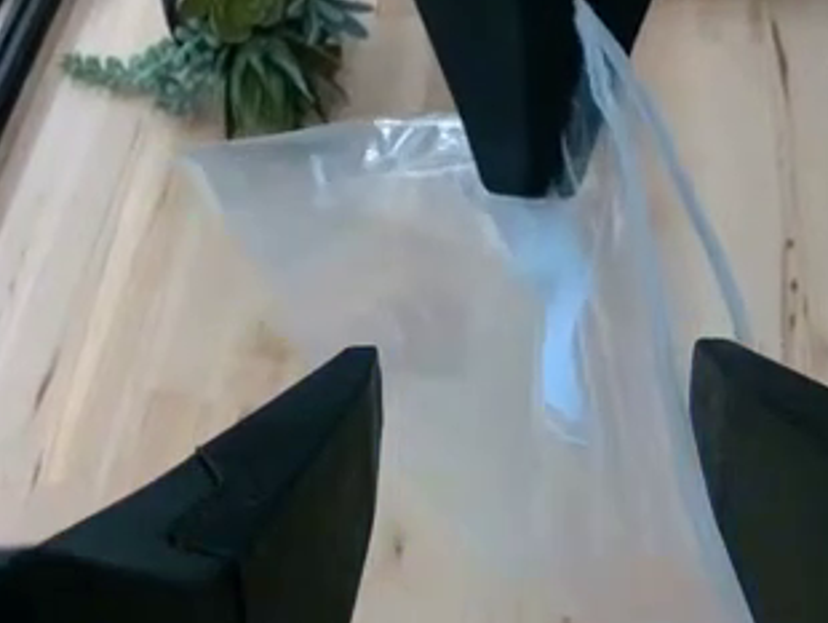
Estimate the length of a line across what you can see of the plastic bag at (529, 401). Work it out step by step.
Actual size ≈ 20.6 cm
Edges: (394, 473), (736, 292)
Size in pixels = √((736 - 394)² + (473 - 292)²) = 387 px
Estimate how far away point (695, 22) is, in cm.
58.6
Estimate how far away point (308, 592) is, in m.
0.07
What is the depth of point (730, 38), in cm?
57.7
